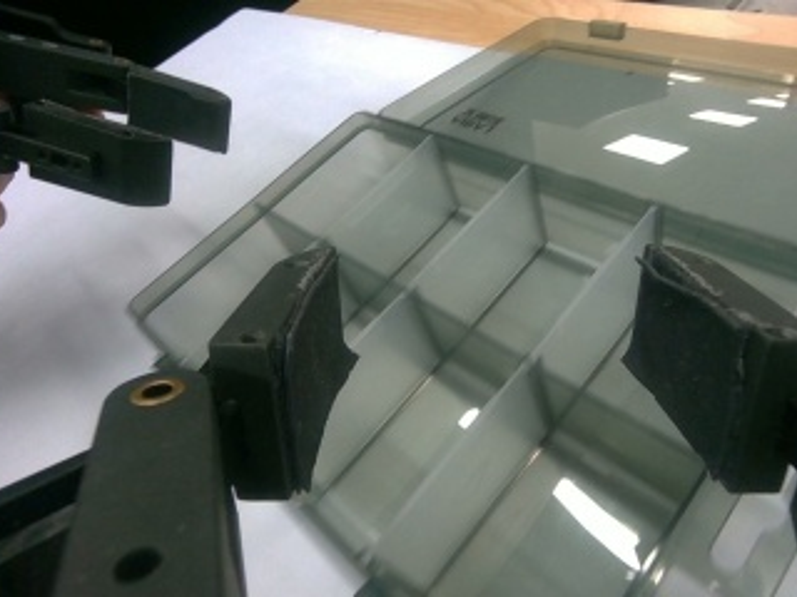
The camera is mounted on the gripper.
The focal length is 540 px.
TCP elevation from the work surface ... 74 mm
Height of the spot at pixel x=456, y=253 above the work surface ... 38 mm
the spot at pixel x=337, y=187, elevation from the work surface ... 22 mm
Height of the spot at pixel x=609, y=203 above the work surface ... 34 mm
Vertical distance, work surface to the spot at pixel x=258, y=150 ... 0 mm
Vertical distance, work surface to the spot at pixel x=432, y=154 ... 36 mm
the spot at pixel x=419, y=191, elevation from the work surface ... 26 mm
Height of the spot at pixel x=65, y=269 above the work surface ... 0 mm
